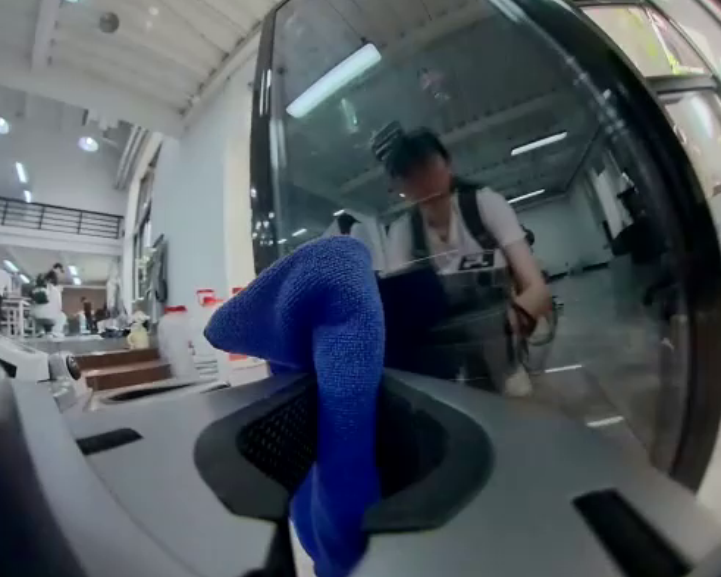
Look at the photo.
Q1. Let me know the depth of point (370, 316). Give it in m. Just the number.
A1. 0.084

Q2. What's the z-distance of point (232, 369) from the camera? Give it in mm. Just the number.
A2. 883

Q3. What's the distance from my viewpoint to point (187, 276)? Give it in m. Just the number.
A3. 1.669

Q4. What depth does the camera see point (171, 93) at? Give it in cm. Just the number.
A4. 143.1

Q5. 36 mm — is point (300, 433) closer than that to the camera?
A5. Nope.

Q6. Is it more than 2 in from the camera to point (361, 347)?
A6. Yep.

